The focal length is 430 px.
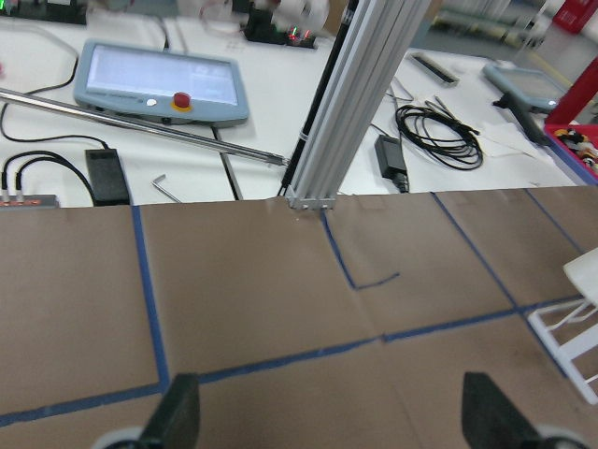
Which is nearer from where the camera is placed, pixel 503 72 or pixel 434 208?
pixel 434 208

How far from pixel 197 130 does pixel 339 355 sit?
481 mm

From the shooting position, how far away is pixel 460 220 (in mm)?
713

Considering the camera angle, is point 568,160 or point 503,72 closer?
point 568,160

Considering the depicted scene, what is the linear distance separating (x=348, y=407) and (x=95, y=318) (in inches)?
10.69

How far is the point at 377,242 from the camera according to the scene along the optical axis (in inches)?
24.37

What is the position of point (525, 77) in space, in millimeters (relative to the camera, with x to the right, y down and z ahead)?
(737, -490, 1422)

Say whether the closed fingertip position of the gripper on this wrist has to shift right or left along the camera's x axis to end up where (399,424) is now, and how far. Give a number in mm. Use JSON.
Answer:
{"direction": "right", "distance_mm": 90}

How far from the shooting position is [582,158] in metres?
1.133

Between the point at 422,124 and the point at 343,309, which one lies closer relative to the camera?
the point at 343,309

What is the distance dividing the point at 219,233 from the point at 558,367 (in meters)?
0.476

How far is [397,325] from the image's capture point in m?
0.535

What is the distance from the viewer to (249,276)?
0.517 meters

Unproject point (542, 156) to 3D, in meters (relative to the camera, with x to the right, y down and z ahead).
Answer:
(0.627, -0.181, 1.127)

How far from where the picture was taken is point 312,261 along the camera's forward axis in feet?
1.839

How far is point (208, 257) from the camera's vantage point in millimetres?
516

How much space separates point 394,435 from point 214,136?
0.564m

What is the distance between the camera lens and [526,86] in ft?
4.463

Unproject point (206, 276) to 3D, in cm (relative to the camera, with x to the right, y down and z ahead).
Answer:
(-10.9, 5.8, 49.9)

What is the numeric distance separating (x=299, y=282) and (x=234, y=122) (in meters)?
0.387

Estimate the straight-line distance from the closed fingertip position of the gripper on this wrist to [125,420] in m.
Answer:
0.297

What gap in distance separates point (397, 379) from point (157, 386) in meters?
0.257

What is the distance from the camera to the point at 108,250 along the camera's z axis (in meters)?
0.482

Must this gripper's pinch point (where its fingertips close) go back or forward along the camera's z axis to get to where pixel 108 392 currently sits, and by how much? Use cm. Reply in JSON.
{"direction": "forward", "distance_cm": 23.0}

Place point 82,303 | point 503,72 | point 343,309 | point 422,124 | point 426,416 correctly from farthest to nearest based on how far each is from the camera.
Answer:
point 503,72, point 422,124, point 343,309, point 426,416, point 82,303

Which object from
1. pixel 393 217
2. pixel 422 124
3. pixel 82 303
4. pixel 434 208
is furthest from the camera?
pixel 422 124

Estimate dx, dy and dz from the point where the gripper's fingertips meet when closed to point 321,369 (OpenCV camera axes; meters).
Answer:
(0.010, 0.096, 0.307)
